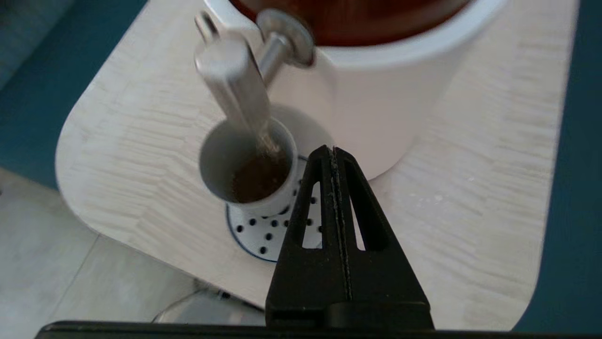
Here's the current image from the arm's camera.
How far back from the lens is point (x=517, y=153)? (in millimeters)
~380 millimeters

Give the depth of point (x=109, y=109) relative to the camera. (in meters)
~0.440 meters

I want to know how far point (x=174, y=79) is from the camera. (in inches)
~17.6 inches

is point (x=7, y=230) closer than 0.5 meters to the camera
no

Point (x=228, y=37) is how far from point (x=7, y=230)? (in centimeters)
~160.9 centimeters

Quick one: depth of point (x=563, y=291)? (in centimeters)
~33.6 centimeters

